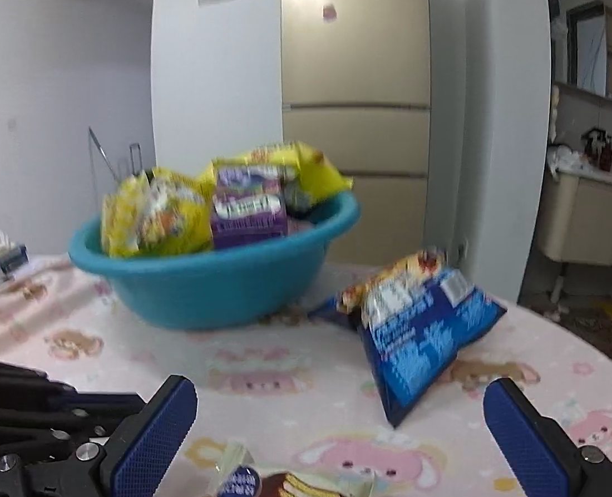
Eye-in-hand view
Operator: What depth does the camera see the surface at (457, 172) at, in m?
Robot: 1.582
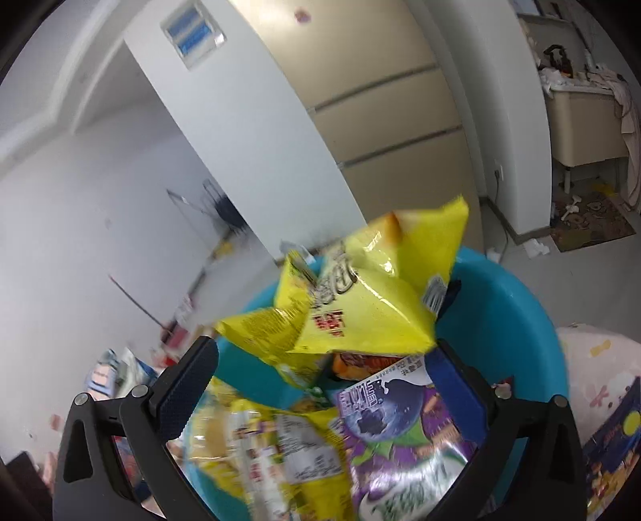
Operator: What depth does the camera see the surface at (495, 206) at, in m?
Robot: 1.204
